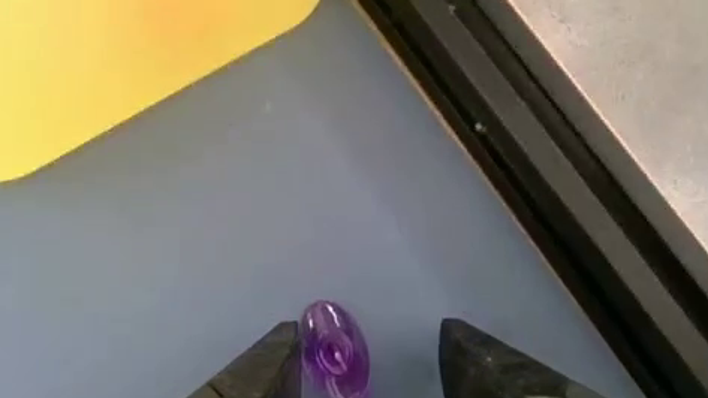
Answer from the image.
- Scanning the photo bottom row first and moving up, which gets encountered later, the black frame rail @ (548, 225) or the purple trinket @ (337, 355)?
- The black frame rail.
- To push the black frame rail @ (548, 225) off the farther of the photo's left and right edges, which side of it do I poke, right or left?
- Right.
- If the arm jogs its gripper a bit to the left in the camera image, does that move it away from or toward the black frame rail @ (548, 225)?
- Away from.
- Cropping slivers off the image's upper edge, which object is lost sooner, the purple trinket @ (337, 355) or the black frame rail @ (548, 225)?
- The black frame rail.
